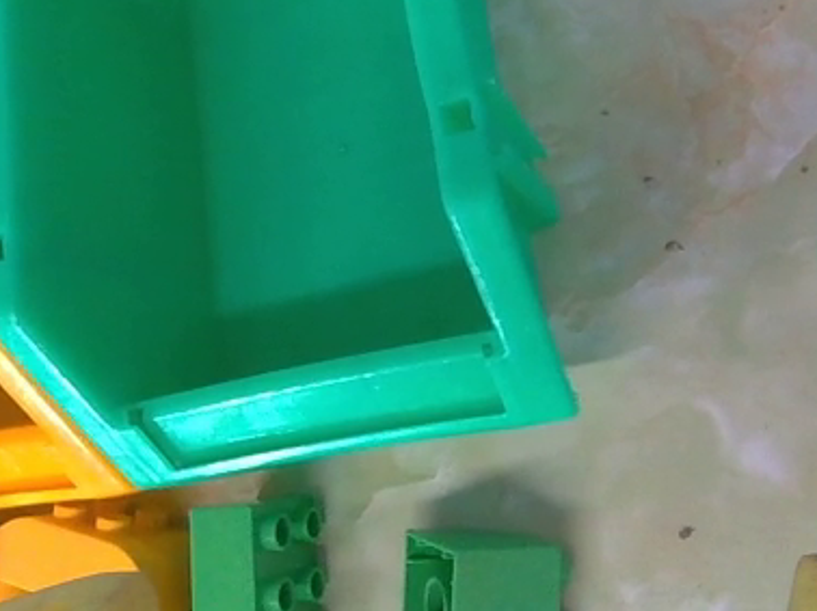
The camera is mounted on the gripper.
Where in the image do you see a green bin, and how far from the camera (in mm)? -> (x=238, y=124), 268 millimeters
